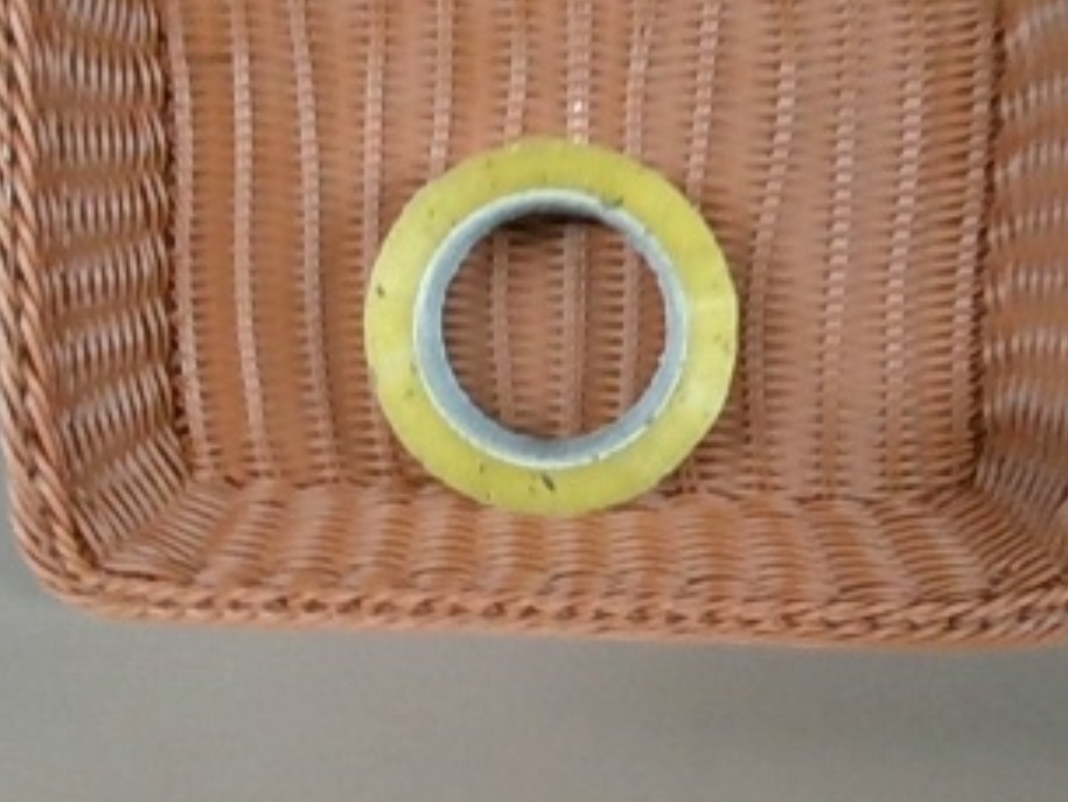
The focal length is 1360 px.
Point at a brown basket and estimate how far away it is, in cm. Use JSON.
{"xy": [880, 15], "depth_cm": 44.2}
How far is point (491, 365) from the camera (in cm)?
46.3
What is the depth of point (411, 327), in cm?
40.7
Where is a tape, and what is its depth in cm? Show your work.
Location: (607, 464)
Edge pixels: (365, 327), (737, 327)
Span in the image = 737 - 365 = 372 px
True span ~ 11.1 cm
Depth = focal length * true span / span in the image = 1360 * 11.1 / 372 = 40.6 cm
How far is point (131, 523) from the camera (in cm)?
43.8
